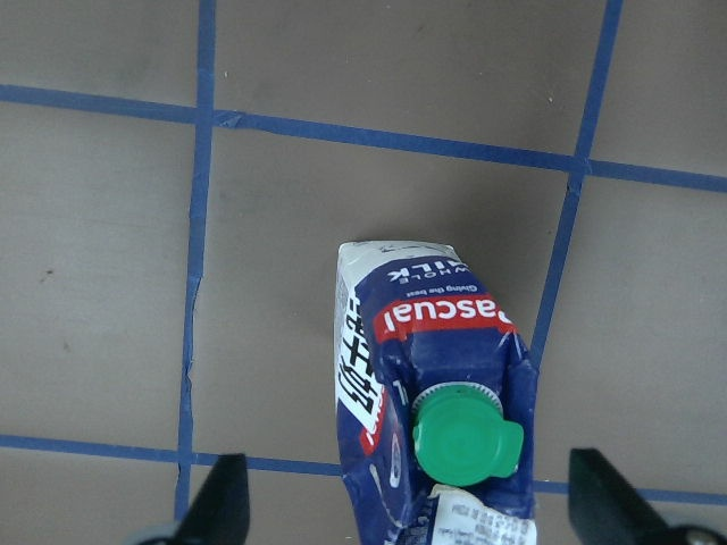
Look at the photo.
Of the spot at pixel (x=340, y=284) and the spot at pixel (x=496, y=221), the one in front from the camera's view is the spot at pixel (x=340, y=284).
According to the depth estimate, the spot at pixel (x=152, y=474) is 0.386 m from the camera.
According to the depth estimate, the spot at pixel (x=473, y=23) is 0.314 m from the camera.
